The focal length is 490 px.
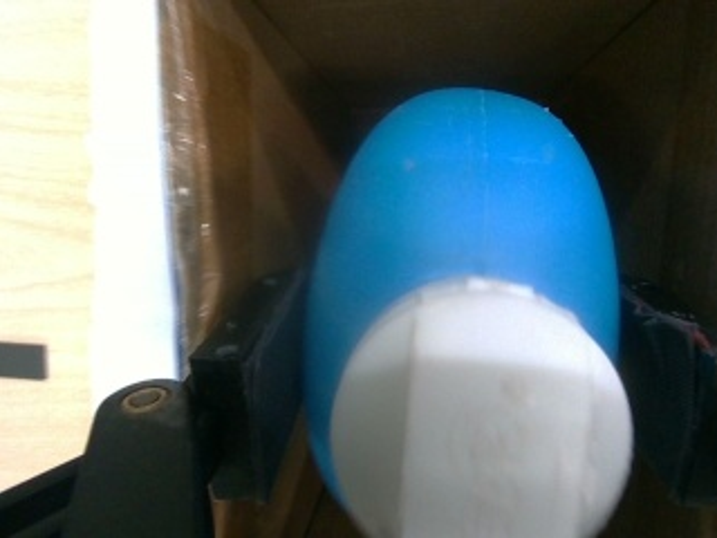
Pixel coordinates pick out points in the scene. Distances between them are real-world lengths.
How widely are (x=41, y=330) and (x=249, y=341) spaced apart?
0.940 feet

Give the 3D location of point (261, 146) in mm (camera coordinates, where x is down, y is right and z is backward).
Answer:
(-28, -22, -115)

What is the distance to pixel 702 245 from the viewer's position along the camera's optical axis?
82 millimetres

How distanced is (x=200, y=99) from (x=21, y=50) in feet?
0.867

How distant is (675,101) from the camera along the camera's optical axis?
9.8 centimetres

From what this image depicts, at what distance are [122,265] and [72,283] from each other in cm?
4.2

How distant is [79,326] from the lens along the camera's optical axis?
29.5cm

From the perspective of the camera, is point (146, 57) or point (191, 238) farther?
point (146, 57)

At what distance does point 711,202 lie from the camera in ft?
0.277

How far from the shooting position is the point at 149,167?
0.264m

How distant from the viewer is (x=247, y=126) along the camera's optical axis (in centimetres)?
10.7

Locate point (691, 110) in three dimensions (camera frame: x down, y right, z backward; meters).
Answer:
(-0.032, 0.067, -0.092)

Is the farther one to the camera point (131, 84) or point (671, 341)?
point (131, 84)

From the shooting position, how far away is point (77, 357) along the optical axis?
297 mm

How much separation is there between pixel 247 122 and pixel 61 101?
229 mm

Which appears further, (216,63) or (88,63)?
(88,63)

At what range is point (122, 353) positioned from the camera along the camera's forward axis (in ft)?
0.915

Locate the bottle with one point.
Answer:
(464,249)
